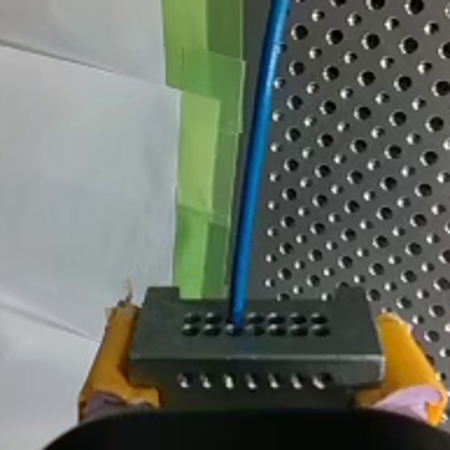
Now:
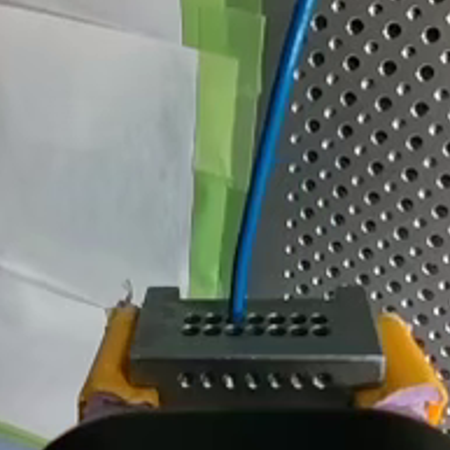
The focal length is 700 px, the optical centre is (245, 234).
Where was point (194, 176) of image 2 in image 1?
[177, 210]
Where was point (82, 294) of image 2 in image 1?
[65, 323]
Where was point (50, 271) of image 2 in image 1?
[33, 300]
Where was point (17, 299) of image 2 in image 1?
[0, 327]
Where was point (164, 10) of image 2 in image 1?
[148, 53]
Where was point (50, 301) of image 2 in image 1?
[33, 329]
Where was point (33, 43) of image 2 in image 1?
[21, 80]
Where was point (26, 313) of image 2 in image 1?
[9, 341]
